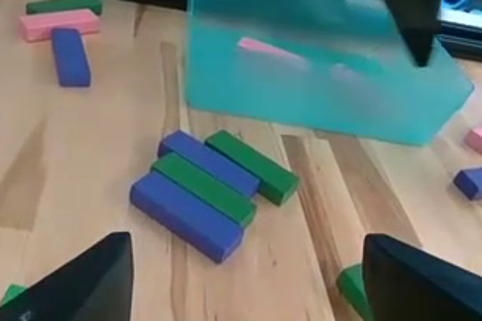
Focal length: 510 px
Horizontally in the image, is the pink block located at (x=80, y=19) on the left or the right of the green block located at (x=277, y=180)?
left
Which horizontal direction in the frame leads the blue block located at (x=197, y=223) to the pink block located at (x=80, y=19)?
left
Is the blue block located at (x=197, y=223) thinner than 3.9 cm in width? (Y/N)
Y
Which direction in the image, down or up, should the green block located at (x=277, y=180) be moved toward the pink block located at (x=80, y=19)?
up
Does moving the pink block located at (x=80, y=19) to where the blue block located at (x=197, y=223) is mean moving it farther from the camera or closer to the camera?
closer
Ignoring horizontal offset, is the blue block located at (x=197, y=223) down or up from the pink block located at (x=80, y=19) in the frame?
down
